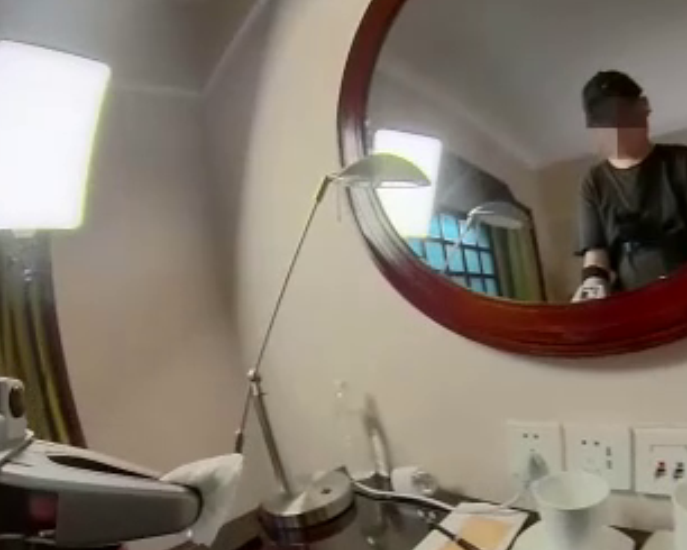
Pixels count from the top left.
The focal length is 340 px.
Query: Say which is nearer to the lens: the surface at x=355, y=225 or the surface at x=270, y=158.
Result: the surface at x=355, y=225
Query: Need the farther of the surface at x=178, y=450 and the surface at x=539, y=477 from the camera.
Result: the surface at x=178, y=450
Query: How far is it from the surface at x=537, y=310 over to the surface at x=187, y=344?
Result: 43.2 inches
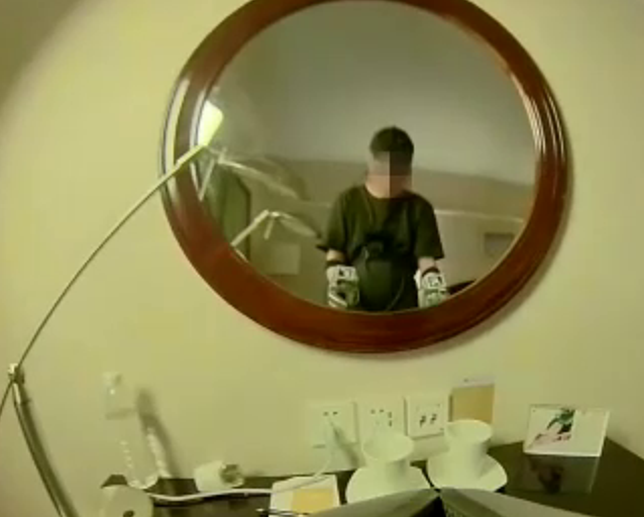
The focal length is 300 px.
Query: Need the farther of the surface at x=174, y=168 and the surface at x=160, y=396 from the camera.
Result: the surface at x=160, y=396
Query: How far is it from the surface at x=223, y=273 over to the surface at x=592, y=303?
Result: 30.6 inches
